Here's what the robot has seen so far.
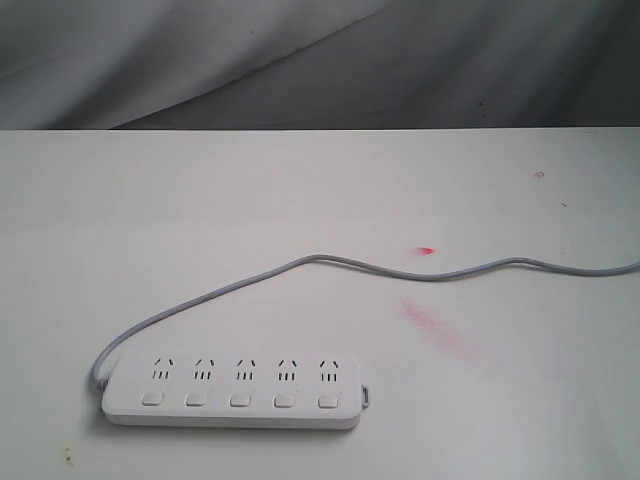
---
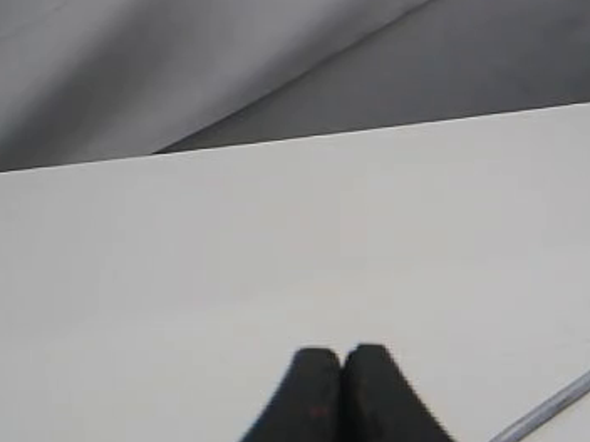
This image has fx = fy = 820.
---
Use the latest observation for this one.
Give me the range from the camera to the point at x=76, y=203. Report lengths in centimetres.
65.1 cm.
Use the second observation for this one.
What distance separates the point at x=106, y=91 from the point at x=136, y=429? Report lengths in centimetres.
60.7 cm.
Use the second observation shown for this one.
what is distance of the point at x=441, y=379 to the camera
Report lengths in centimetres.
41.5 cm.
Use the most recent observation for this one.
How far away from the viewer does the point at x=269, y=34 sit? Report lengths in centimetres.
94.7 cm.
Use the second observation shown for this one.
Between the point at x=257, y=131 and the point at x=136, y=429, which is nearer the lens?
The point at x=136, y=429.
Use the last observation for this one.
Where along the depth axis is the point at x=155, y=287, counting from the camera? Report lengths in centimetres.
52.7 cm.
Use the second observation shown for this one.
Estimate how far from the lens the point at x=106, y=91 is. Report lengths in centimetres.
94.4 cm.
